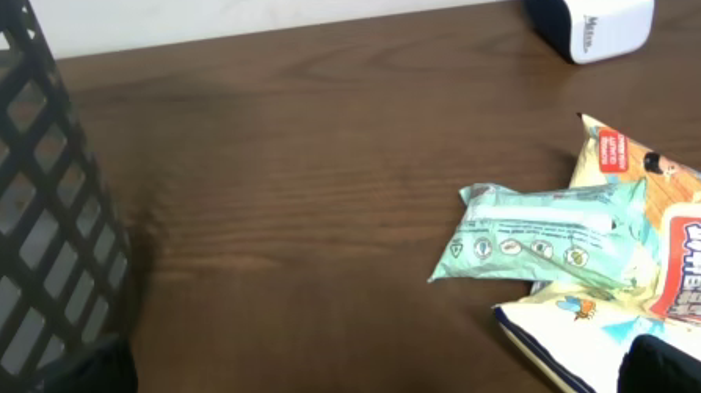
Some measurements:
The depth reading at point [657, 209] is 27.1 centimeters.
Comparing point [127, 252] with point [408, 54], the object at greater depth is point [408, 54].
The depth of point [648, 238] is 26.6 centimeters.
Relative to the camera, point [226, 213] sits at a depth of 39.3 centimeters.
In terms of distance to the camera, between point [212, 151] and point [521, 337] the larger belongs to point [212, 151].
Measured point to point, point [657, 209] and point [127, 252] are 30.5 centimeters apart.
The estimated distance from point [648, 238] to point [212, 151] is 34.1 centimeters.
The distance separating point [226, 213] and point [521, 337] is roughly 24.0 centimeters.
